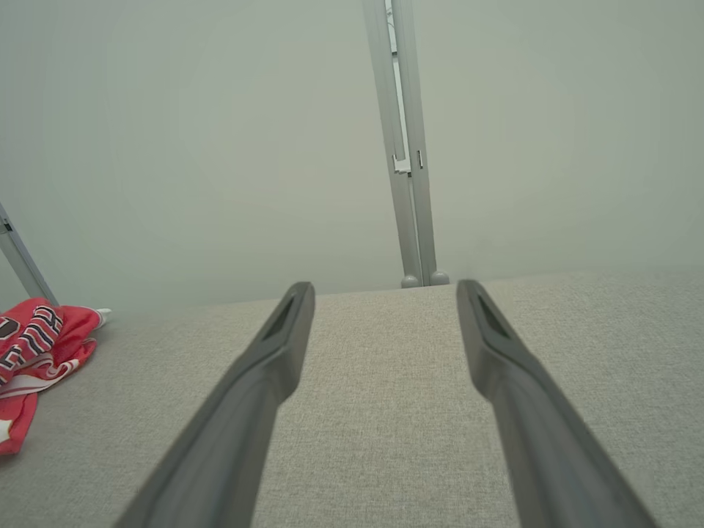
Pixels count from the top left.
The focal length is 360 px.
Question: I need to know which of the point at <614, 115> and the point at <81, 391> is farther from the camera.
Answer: the point at <614, 115>

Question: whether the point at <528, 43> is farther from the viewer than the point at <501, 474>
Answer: yes

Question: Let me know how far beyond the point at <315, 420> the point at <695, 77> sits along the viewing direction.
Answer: 10.0 inches

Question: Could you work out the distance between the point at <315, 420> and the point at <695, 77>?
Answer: 31.3 inches

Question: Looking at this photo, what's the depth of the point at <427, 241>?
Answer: 30.0 inches

